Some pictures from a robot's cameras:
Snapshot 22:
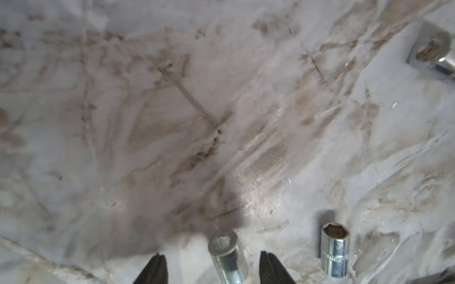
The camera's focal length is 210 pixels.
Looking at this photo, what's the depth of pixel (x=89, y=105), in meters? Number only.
0.078
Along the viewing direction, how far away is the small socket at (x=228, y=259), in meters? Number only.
0.097
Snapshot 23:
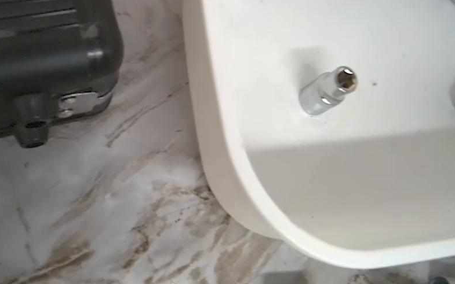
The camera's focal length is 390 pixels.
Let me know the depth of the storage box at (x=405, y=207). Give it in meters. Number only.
0.227
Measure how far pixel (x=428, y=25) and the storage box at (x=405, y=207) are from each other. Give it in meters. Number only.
0.111
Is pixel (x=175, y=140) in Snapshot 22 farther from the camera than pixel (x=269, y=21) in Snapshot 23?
no
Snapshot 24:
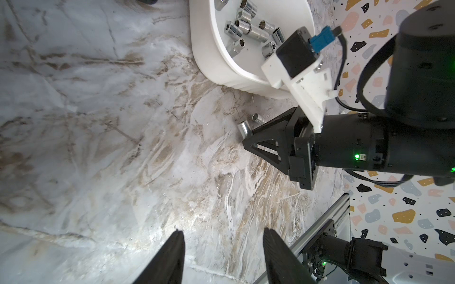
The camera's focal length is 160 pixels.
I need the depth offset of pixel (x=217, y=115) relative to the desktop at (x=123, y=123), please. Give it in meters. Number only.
0.074
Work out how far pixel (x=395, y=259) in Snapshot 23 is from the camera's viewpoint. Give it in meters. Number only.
0.143
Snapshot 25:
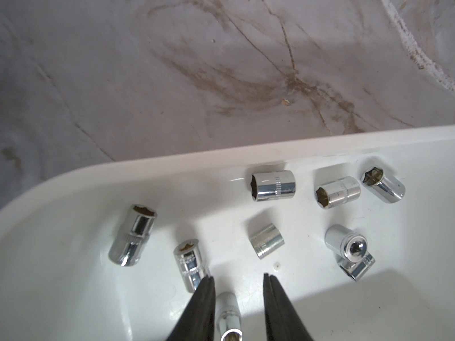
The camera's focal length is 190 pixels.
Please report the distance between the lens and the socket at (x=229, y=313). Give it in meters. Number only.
0.118
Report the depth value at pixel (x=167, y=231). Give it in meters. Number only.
0.117
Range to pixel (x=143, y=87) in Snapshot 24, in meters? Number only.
0.172
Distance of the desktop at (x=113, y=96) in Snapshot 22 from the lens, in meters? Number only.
0.079
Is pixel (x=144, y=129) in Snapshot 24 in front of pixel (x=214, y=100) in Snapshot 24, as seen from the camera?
yes
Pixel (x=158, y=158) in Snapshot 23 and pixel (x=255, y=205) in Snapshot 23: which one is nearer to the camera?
pixel (x=255, y=205) in Snapshot 23
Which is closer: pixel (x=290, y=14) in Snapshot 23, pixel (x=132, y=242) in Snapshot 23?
pixel (x=132, y=242) in Snapshot 23
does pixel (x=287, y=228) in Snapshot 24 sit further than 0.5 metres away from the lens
no
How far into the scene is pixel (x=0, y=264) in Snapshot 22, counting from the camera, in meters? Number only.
0.083
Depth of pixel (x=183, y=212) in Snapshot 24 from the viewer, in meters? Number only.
0.198
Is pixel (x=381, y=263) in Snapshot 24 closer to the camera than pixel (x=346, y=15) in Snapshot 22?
no
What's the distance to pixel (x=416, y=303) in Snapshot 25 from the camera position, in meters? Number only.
0.131
